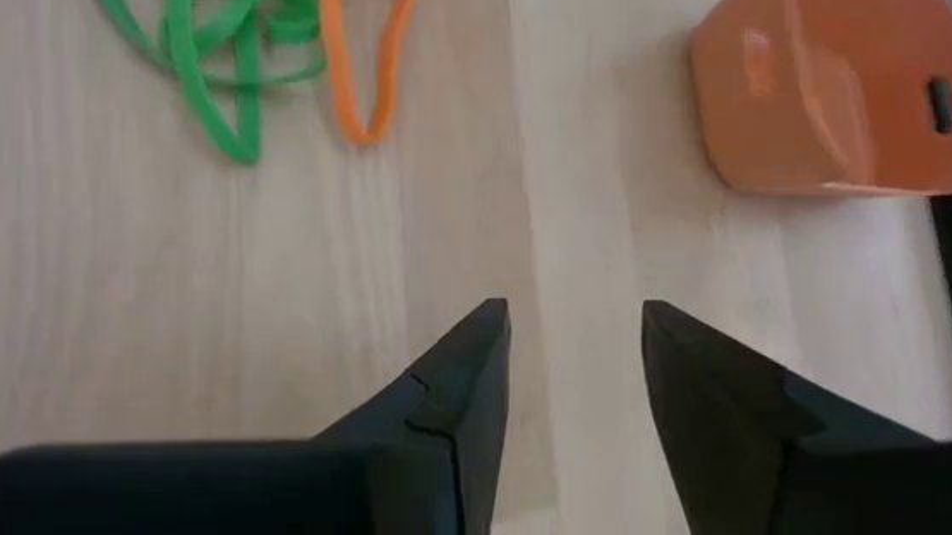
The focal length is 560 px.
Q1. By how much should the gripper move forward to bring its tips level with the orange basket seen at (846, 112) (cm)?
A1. 22.2

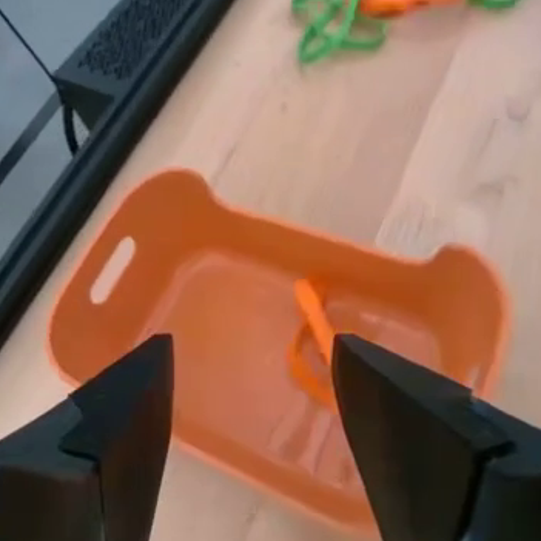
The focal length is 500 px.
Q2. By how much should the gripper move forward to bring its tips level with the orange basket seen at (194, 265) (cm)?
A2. 14.4

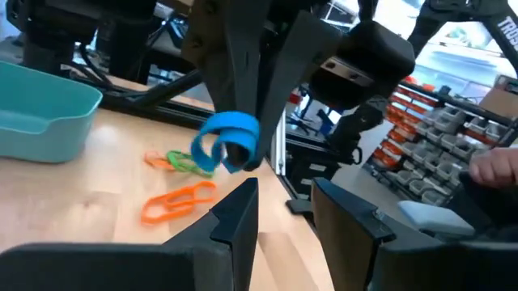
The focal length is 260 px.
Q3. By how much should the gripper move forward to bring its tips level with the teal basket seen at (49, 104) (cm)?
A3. 20.6

